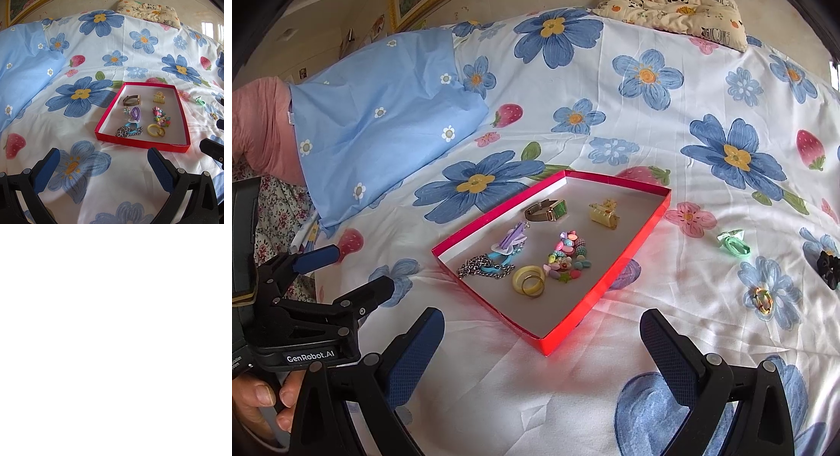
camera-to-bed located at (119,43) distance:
535 millimeters
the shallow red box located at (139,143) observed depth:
198 millimeters
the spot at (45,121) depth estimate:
290 millimeters
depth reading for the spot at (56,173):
168 millimeters
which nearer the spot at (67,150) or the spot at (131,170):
The spot at (131,170)
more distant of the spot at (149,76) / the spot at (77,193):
The spot at (149,76)
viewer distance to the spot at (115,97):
351 millimeters
